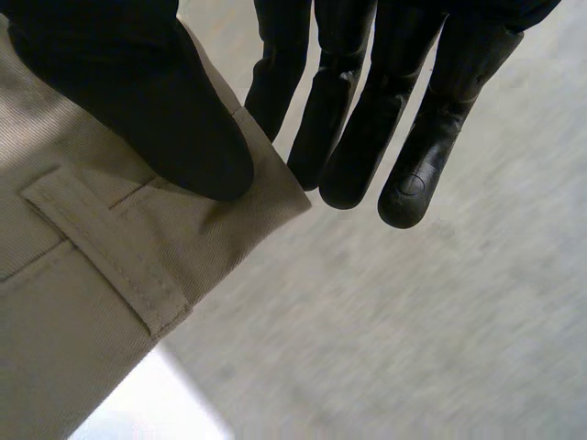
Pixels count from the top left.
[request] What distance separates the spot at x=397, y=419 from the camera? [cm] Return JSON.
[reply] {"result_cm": 64.3}
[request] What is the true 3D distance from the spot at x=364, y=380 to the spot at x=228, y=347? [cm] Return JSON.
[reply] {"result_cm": 26.7}
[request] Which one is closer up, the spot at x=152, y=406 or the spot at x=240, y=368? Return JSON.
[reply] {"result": "spot at x=152, y=406"}
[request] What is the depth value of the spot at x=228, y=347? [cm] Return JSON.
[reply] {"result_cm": 71.4}
